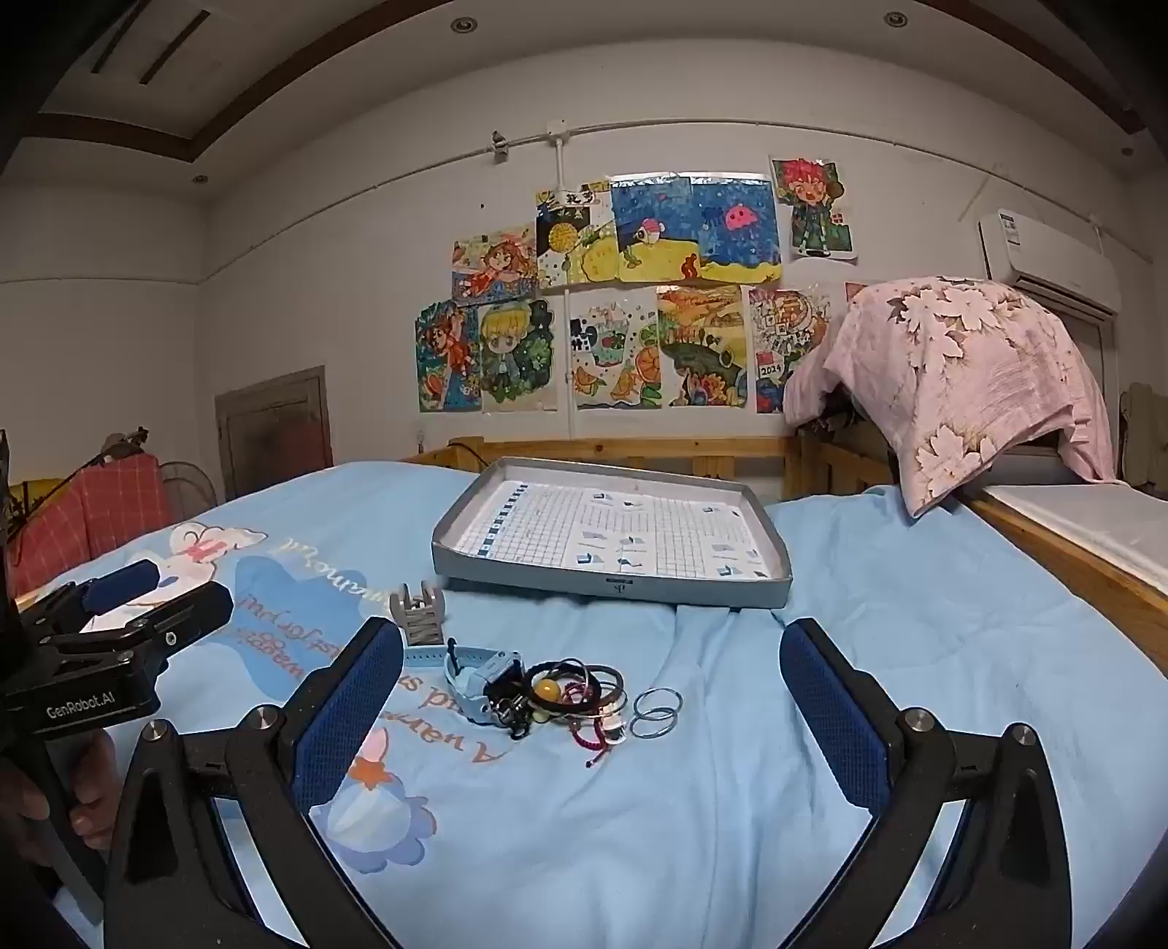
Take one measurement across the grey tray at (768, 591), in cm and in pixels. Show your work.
Actual size ≈ 37.4 cm
Edges: (445, 514), (786, 550)
Apparent size = √((786 - 445)² + (550 - 514)²) = 343 px
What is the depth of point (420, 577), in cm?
43.8
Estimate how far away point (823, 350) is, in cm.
85.6
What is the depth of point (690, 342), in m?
1.235
